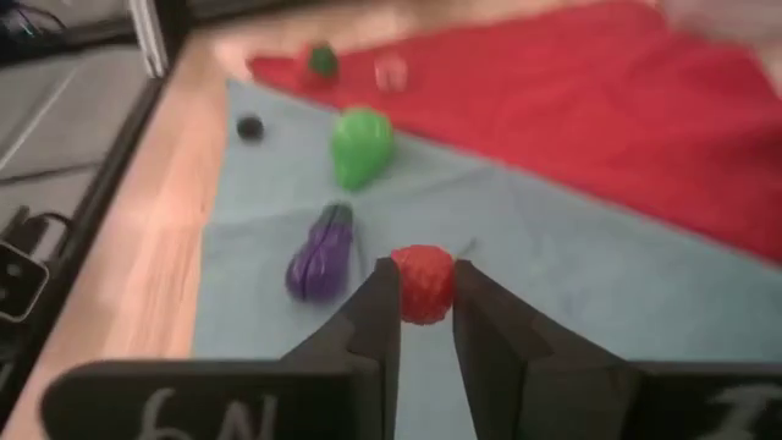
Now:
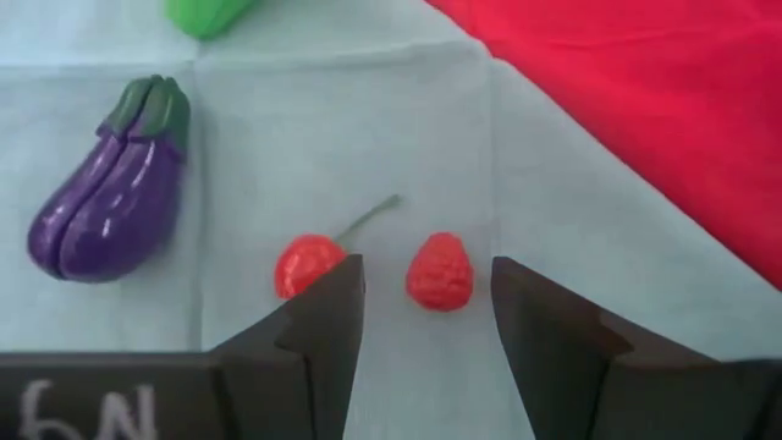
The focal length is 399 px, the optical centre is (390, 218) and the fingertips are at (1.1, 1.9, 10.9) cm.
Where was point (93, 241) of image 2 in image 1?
[317, 277]
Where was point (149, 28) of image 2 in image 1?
[324, 190]
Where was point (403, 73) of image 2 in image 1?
[461, 185]
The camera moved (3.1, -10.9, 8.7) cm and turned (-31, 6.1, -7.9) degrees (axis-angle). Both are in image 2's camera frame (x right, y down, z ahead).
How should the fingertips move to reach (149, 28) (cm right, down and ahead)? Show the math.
In image 1: (324, 190)
Lens distortion: small
Without the rotation = (324, 190) rotated by (31, -6.1, 7.9) degrees = (281, -82)
Parallax in x = 281 − 149 = 132 px
Pixels from centre = 281 − 390 = -109 px
Depth = (focal length × move right − pixels from centre × move ahead) ÷ parallax = (399 × 3.1 − (-109) × 8.7) ÷ 132 = (1236.9 − (-948.3)) ÷ 132 = 2185.2 ÷ 132 = 16.6 cm
Right of the camera ≈ -10.2 cm
Down from the camera ≈ -8.0 cm
From the fingertips = (right, down, depth) − fingertips = (-10.2, -8.0, 16.6) − (1.1, 1.9, 10.9) = (-11.3, -9.9, 5.7) cm
Between the fingers? no
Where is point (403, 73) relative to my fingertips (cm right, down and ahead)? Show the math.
In image 1: (461, 185)
Lens distortion: small
Without the rotation = (461, 185) rotated by (31, -6.1, 7.9) degrees = (449, -55)
Parallax in y = -55 − 73 = -128 px
Pixels from centre = -55 − 218 = -273 px
Depth = (focal length × move down − pixels from centre × move ahead) ÷ parallax = (399 × (-10.9) − (-273) × 8.7) ÷ (-128) = (-4349.1 − (-2375.1)) ÷ (-128) = -1974 ÷ (-128) = 15.4 cm
Right of the camera = (x − centre x) × depth ÷ focal length = (403 − 390) × 15.4 ÷ 399 = 0.5 cm
Down from the camera = (y − centre y) × depth ÷ focal length = (73 − 218) × 15.4 ÷ 399 = -5.6 cm
From the fingertips = (right, down, depth) − fingertips = (0.5, -5.6, 15.4) − (1.1, 1.9, 10.9) = (-0.6, -7.5, 4.5) cm
Between the fingers? no
